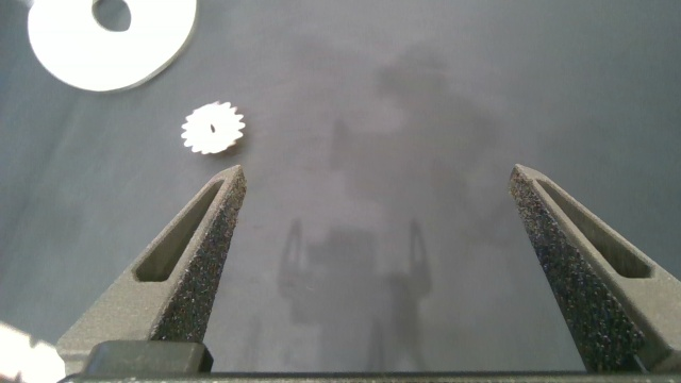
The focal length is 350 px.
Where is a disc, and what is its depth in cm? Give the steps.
Location: (160, 53)
Opposite edges: (30, 45), (185, 45)
Size in the image = 185 - 30 = 155 px
Actual size: about 14.3 cm
Depth = focal length * actual size / size in the image = 350 * 14.3 / 155 = 32.3 cm
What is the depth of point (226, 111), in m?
0.309
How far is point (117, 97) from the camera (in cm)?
31.7
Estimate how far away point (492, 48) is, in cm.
32.3
